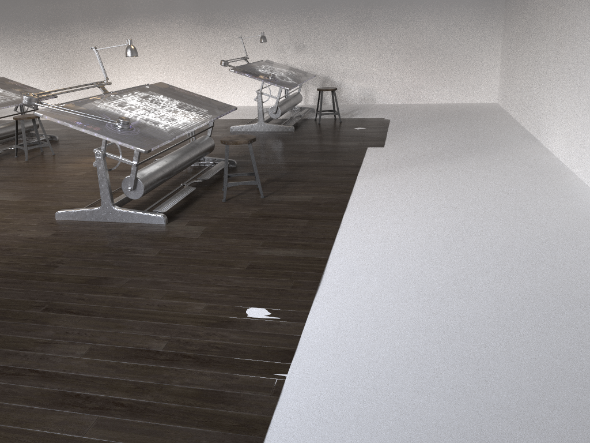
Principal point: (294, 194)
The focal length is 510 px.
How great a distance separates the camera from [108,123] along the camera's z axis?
394 cm

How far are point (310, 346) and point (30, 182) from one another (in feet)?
13.7

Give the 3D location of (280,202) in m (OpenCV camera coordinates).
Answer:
(-0.12, 0.07, 4.35)

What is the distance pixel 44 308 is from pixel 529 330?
252 cm

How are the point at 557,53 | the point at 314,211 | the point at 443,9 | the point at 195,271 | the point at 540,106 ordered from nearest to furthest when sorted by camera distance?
the point at 195,271 → the point at 314,211 → the point at 557,53 → the point at 540,106 → the point at 443,9

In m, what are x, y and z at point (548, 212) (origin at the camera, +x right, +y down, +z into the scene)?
(1.92, 0.13, 3.88)

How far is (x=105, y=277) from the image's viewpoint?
314 cm

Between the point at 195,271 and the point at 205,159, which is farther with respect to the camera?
the point at 205,159

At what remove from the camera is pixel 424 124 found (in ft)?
24.4

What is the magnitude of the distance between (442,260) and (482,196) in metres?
1.35

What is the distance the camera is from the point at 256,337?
246 centimetres

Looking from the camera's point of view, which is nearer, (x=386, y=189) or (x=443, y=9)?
(x=386, y=189)

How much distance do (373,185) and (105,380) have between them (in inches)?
122

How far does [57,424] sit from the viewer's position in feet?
6.42

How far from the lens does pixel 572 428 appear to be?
1.83 metres

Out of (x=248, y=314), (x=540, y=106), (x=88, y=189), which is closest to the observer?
(x=248, y=314)

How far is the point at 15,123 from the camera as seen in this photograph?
637 cm

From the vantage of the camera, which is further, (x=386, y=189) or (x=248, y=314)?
(x=386, y=189)

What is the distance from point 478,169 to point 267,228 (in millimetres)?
2450

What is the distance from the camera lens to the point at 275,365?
2.25 metres

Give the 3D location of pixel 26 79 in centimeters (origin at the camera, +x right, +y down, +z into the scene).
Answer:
(-579, -249, 1102)

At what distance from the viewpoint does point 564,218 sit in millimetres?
3743

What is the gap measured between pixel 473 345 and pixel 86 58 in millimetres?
10327
